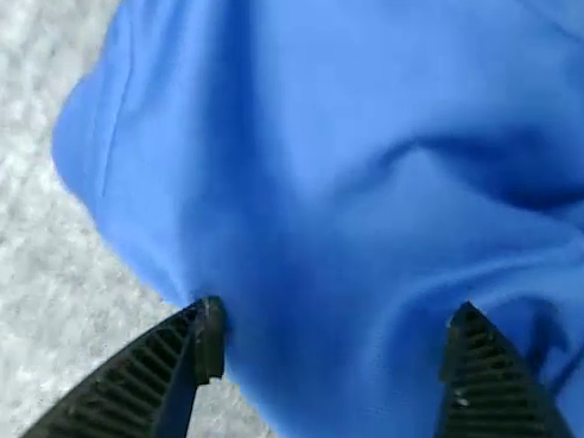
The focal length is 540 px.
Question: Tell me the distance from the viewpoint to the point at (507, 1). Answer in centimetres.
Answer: 12 cm

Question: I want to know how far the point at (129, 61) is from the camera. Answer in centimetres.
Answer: 12 cm

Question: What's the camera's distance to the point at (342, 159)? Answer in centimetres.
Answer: 13 cm

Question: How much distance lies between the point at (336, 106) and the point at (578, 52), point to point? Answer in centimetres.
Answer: 6 cm

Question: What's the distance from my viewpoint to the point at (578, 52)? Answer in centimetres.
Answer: 13 cm

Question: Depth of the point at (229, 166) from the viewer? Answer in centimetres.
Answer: 13 cm

